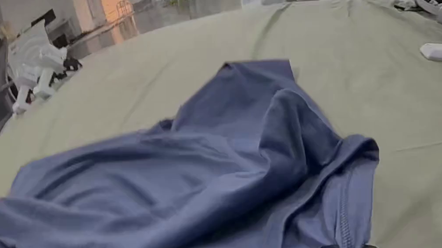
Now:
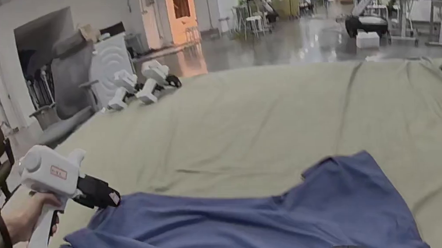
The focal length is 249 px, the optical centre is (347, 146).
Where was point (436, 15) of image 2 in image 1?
out of view
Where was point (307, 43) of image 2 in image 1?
[246, 2]
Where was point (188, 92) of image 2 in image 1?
[83, 74]
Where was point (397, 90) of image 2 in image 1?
[334, 31]
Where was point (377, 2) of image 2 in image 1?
out of view
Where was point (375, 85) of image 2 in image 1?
[303, 27]
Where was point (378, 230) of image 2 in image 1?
out of view
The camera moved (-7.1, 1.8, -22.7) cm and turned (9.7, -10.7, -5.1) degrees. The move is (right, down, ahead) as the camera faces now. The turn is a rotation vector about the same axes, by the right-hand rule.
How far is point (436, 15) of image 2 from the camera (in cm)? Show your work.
Match in image 1: out of view, so can't triangulate
Estimated depth: about 422.9 cm
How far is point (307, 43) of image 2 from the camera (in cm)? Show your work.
Match in image 1: (246, 2)
Lens distortion: too large to triangulate
Estimated depth: about 396.2 cm
